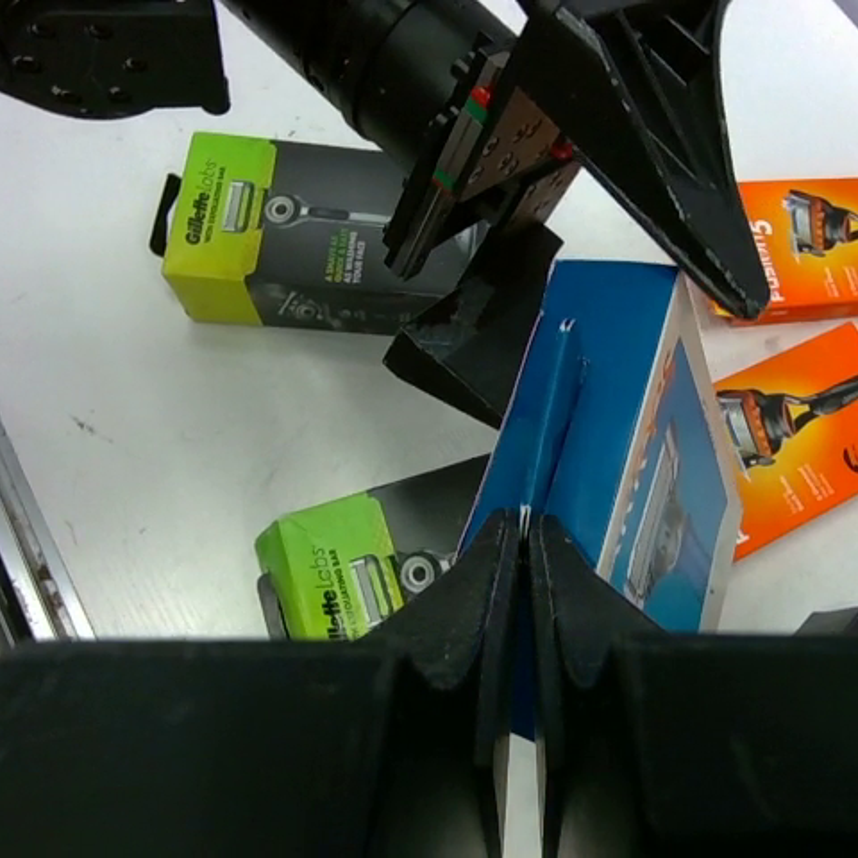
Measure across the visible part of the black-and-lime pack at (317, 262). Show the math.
True span ~ 10.6 cm
Edges: (311, 327), (330, 147)
Apparent span = sqrt((330 - 311)**2 + (327 - 147)**2) = 181 px
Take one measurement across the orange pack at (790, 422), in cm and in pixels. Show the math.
True span ~ 9.7 cm
Edges: (758, 364), (836, 504)
Apparent span = sqrt((836 - 758)**2 + (504 - 364)**2) = 160 px
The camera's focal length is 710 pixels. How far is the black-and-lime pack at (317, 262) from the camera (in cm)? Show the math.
Depth = focal length * true span / apparent span = 710 * 10.6 / 181 = 41.6 cm
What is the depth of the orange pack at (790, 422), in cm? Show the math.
Depth = focal length * true span / apparent span = 710 * 9.7 / 160 = 43.0 cm
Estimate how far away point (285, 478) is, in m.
0.404
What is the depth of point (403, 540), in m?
0.348
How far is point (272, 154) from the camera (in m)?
0.408
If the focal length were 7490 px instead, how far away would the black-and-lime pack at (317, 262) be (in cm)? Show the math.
Depth = focal length * true span / apparent span = 7490 * 10.6 / 181 = 438.6 cm
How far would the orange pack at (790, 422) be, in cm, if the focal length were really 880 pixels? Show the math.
Depth = focal length * true span / apparent span = 880 * 9.7 / 160 = 53.4 cm
